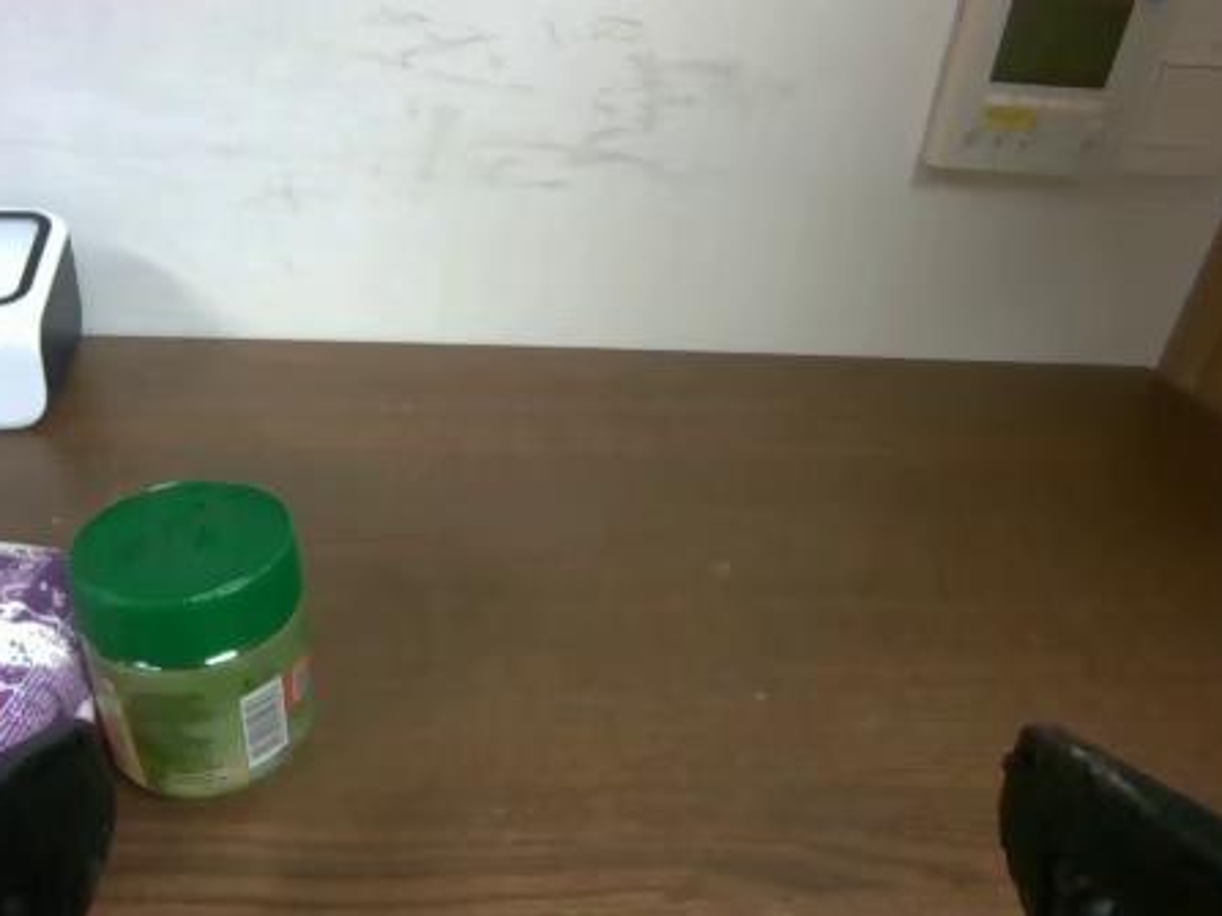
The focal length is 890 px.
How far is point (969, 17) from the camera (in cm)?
56.4
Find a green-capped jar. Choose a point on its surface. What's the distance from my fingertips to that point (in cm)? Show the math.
Where the fingertips would meet: at (545, 770), depth ≈ 9.5 cm
Green-capped jar: at (187, 553), depth ≈ 26.5 cm
Forward = object depth - fingertip depth = 26.5 - 9.5 = 17.0 cm
Right of the fingertips ≈ -10.8 cm
Down from the fingertips ≈ -0.2 cm
Total distance = sqrt(forward^2 + right^2 + down^2) = sqrt(17.0^2 + (-10.8)^2 + (-0.2)^2) = 20.1 cm
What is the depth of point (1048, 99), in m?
0.595
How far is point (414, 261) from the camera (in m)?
0.605
